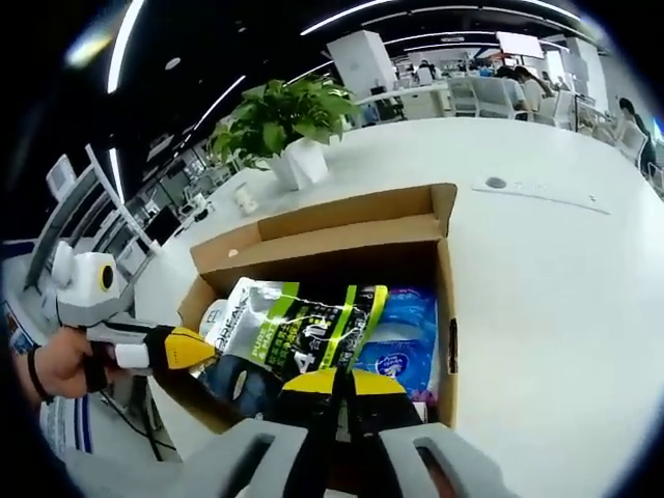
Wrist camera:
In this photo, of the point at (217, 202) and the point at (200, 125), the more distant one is the point at (200, 125).
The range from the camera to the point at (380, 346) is 13.5 centimeters.
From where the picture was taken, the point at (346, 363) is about 12.1 centimeters away.
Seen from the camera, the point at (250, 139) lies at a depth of 41.8 centimeters.
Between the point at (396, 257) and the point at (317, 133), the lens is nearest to the point at (396, 257).
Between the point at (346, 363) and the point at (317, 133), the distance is 48.1 centimeters.
